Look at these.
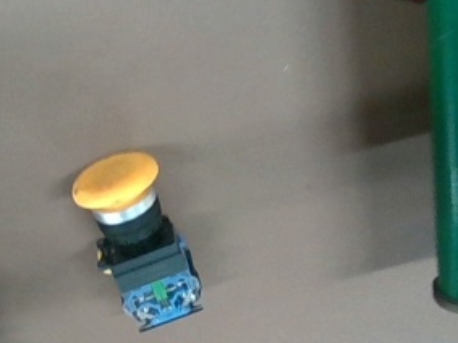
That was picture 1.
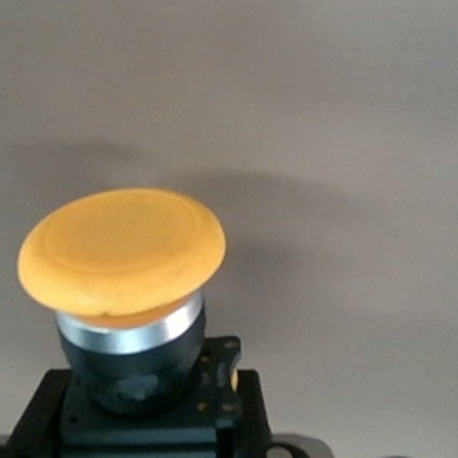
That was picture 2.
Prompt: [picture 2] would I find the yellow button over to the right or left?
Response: left

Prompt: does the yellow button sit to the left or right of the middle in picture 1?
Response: left

